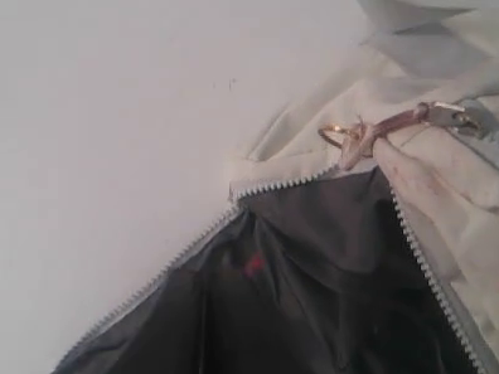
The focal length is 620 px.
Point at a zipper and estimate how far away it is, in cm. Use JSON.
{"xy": [233, 212], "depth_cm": 36.3}
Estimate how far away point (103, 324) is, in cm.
36.4
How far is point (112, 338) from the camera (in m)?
0.352
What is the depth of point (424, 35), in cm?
34.7
